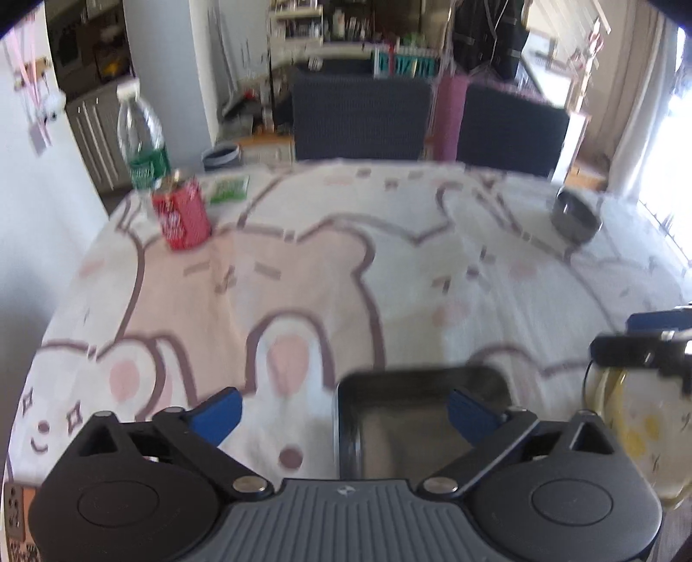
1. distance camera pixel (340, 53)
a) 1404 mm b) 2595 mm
a) 1404 mm
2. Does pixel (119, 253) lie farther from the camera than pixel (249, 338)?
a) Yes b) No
a) Yes
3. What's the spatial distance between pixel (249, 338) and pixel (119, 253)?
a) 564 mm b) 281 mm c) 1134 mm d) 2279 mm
b) 281 mm
